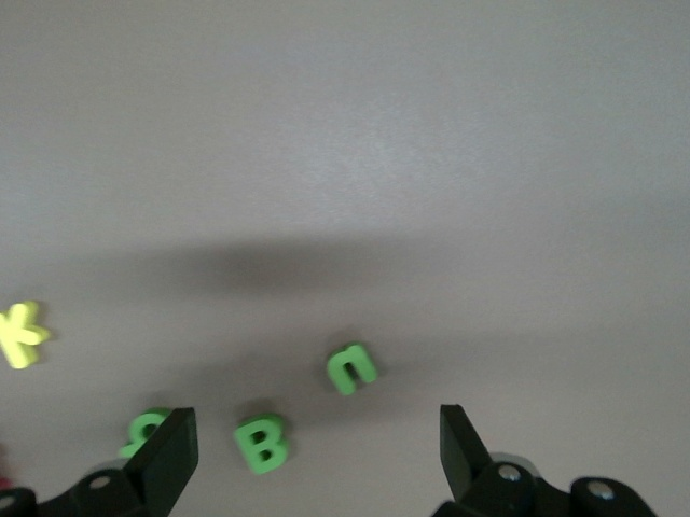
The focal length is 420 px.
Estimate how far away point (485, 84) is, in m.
0.198
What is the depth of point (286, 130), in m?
0.198
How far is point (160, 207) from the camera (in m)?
0.201
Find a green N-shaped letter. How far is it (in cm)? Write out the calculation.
Location: (353, 355)
Edges: (332, 379), (369, 357)
Apparent span = sqrt((369 - 332)^2 + (379 - 357)^2) = 43 px
Physical span ≈ 2.1 cm
Depth = focal length * physical span / apparent span = 420 * 2.1 / 43 = 20.5 cm
